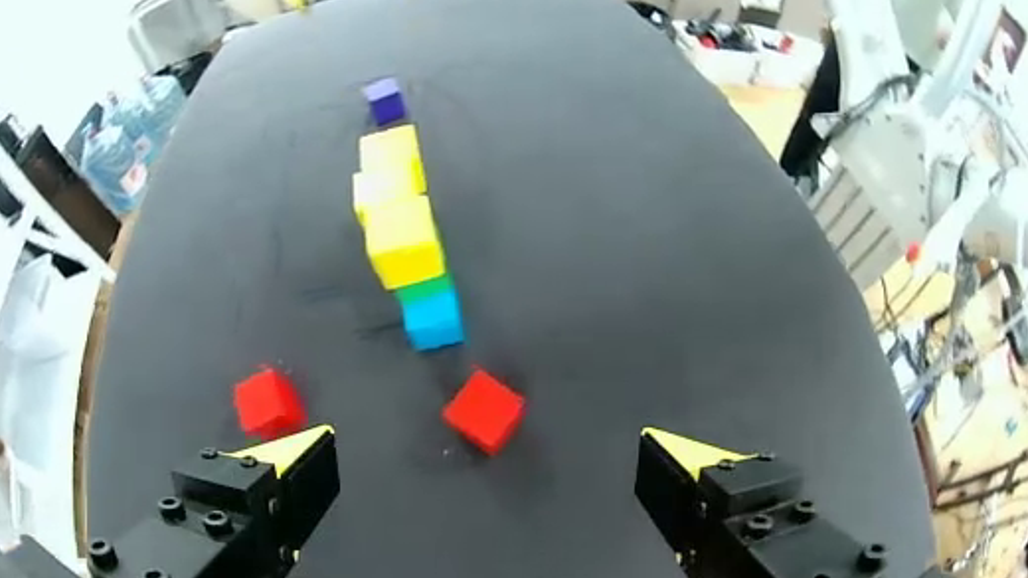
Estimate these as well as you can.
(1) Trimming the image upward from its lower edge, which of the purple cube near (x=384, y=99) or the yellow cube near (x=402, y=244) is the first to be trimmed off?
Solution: the yellow cube
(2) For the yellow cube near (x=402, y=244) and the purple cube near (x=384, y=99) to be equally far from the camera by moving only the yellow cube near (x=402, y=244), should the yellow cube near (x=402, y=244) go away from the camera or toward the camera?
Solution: away from the camera
